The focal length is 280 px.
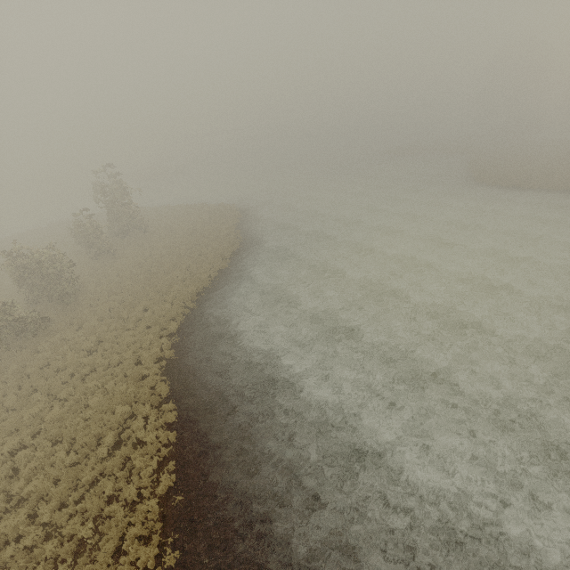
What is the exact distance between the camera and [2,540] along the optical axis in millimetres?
9375

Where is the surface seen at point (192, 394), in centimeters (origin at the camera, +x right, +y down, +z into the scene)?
(-451, 538, 1395)

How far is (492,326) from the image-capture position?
16547 mm

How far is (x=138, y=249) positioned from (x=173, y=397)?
21.1m

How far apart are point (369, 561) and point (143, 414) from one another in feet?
33.2

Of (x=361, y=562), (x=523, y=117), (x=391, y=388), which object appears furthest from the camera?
(x=523, y=117)

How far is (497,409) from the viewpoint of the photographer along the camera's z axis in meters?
12.2

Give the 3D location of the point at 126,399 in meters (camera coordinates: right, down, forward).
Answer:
(-7.49, 5.42, 13.51)

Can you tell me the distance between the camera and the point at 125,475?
429 inches

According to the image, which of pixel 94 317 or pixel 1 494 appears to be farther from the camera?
pixel 94 317

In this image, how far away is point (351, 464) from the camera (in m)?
10.7

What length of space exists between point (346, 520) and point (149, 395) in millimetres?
9939

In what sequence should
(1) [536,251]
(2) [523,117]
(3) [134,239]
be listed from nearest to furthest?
(1) [536,251], (3) [134,239], (2) [523,117]

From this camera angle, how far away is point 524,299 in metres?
18.4

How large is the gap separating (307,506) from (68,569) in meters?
7.33

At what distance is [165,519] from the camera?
9664 millimetres

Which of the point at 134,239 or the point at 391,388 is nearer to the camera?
the point at 391,388

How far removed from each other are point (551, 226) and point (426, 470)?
28.6m

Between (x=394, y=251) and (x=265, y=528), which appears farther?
(x=394, y=251)

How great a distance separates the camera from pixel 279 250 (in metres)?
27.4

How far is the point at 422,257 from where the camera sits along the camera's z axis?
2423 centimetres
